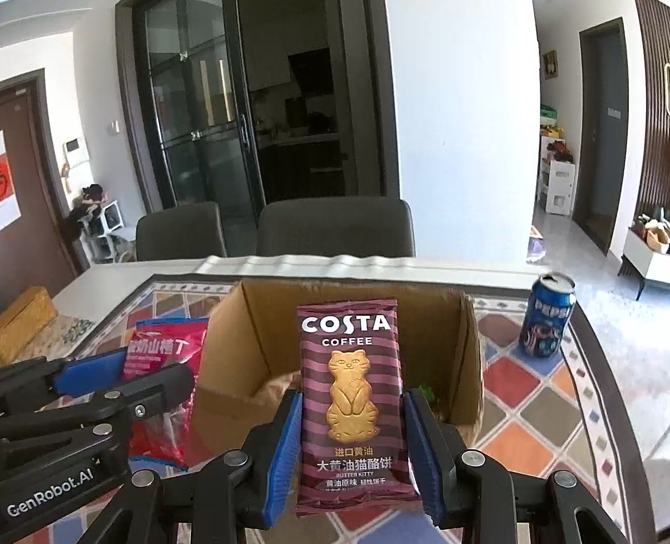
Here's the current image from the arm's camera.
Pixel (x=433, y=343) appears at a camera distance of twenty-nine centimetres.
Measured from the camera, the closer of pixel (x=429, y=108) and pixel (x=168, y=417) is pixel (x=168, y=417).
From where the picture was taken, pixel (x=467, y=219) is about one hundred twenty-eight centimetres away.
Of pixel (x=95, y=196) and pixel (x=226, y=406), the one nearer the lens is pixel (x=226, y=406).
